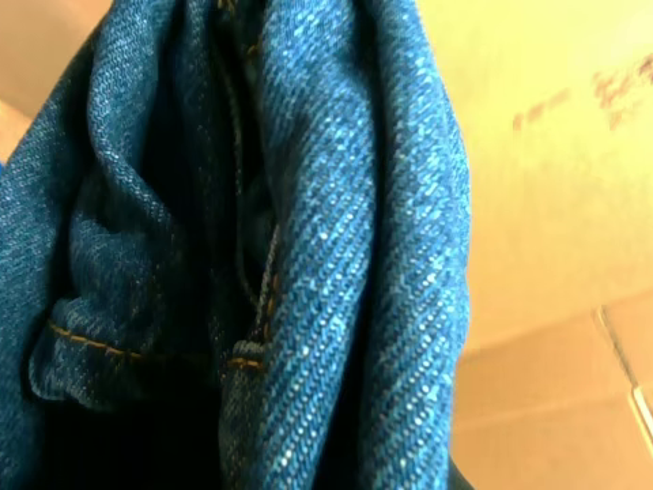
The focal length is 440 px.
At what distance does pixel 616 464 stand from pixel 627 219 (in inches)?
18.73

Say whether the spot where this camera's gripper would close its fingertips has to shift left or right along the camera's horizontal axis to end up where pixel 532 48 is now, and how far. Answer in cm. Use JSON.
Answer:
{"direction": "right", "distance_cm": 26.8}

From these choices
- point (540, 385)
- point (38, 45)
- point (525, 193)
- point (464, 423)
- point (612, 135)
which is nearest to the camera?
point (38, 45)

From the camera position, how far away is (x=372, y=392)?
0.199ft

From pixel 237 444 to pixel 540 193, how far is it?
79.5 centimetres

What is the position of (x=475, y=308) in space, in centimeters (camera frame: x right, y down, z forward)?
(33.9, 14.5, 102.1)

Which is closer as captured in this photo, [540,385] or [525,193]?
[525,193]

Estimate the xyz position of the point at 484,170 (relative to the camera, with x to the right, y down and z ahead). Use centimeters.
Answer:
(25.4, -11.9, 72.0)

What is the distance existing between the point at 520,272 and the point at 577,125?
0.35 metres

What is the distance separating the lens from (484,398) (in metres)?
1.09

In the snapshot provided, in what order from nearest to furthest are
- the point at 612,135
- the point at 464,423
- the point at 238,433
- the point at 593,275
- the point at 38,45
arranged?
the point at 238,433 < the point at 38,45 < the point at 612,135 < the point at 593,275 < the point at 464,423

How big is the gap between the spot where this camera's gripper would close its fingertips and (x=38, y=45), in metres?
0.64

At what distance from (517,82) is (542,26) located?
7.4cm

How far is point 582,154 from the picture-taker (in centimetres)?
69.4

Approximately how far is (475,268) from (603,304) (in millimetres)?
333

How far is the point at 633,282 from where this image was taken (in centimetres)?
93.6

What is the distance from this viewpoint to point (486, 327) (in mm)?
1081

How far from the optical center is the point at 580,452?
914 mm

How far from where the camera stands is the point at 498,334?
110.2 cm

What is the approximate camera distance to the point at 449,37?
0.56 metres

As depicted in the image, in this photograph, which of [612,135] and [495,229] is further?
[495,229]

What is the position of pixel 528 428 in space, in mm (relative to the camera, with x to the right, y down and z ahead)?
(450, 408, 995)

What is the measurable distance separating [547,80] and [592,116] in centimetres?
10.0

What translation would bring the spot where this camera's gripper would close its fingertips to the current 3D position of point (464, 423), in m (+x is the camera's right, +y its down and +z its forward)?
(0.345, 0.408, 1.004)

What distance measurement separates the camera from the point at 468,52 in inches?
22.69

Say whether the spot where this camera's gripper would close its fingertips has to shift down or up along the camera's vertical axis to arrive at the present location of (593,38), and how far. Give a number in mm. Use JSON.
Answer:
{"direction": "up", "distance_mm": 293}

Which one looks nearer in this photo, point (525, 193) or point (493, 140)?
point (493, 140)
